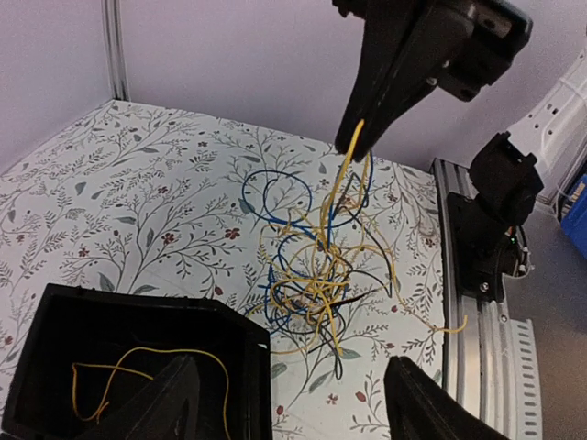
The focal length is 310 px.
**Question:** Is the surface at (63, 411) nearer the camera than the surface at (282, 282), or is it the reverse?
**Answer:** The surface at (63, 411), I think.

**Question:** How far back from the lens is the surface at (208, 158)? Answer in cm.
**Answer:** 46.4 cm from the camera.

**Question:** the surface at (60, 93) vs the surface at (87, 269), which is further away
**Answer:** The surface at (60, 93).

**Question:** I'd like the distance from the camera to the surface at (292, 353). Answer in cm.
**Answer:** The depth is 26.1 cm.

